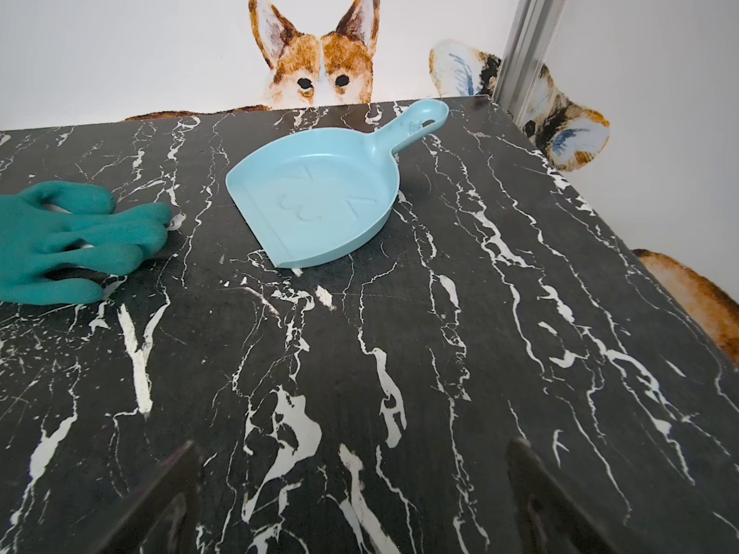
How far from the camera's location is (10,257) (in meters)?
0.20

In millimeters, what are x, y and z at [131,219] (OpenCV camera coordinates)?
(-177, -39, 224)

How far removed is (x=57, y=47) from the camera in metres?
0.33

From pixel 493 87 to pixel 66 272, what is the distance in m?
0.50

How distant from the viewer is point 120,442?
15.6cm

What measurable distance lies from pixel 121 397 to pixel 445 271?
0.22 m

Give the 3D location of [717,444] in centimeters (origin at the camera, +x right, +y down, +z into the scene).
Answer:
(17.9, 8.1, 16.7)

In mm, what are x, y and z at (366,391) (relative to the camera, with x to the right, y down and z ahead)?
(-2, 61, 177)

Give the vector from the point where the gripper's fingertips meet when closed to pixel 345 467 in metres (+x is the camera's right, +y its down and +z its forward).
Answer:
(-0.009, 0.037, 0.059)

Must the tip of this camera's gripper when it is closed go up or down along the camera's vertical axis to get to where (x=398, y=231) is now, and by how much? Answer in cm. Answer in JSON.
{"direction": "up", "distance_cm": 8.6}

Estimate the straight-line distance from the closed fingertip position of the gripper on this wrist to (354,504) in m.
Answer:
0.07

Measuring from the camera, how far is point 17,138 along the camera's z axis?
1.081 ft

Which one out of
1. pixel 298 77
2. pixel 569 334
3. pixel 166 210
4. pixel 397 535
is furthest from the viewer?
pixel 298 77

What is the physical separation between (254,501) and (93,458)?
0.09 m

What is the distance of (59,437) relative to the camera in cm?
15.6

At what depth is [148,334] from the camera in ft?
0.63

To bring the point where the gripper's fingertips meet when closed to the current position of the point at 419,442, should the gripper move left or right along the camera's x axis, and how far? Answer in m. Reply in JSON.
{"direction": "right", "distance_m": 0.029}

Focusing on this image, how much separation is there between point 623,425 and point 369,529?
0.14m

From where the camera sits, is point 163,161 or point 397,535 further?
point 163,161

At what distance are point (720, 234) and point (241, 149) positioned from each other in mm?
417

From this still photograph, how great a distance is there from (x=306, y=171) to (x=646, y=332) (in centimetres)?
28.2

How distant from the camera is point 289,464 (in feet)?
0.50

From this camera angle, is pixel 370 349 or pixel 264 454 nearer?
pixel 264 454

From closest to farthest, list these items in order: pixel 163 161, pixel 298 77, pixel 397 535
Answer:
1. pixel 397 535
2. pixel 163 161
3. pixel 298 77

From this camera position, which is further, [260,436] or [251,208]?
[251,208]

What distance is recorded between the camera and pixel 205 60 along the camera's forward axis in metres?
0.36

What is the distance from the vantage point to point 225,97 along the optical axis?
387mm
